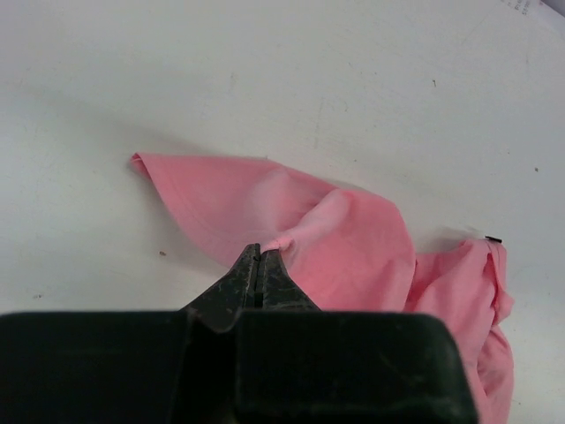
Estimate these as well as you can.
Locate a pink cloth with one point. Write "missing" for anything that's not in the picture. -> (353, 238)
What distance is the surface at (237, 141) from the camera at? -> 15.2 inches
